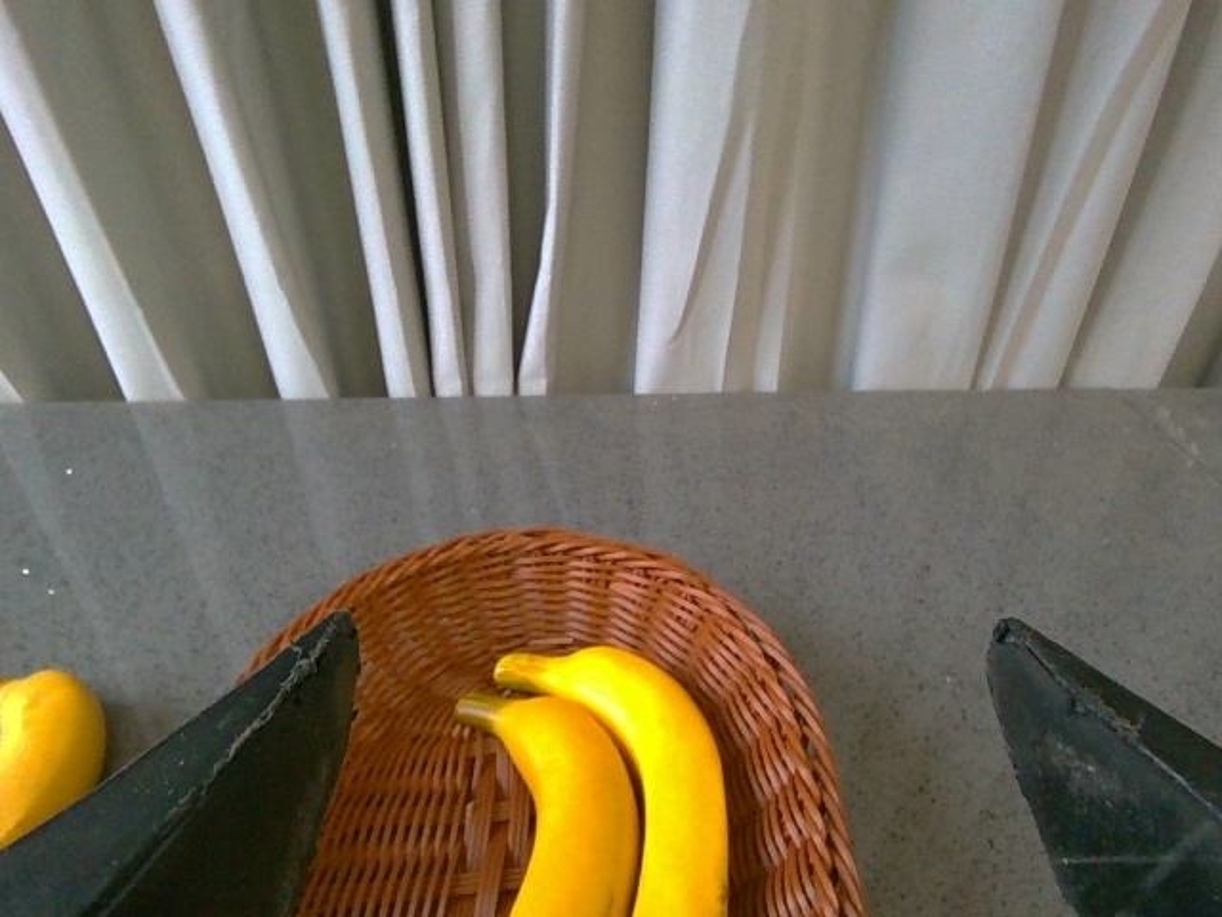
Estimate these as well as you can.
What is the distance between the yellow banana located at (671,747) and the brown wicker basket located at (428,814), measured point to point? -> About 10.7 cm.
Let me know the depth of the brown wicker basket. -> About 31.5 cm.
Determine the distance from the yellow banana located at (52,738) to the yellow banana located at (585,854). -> About 24.3 cm.
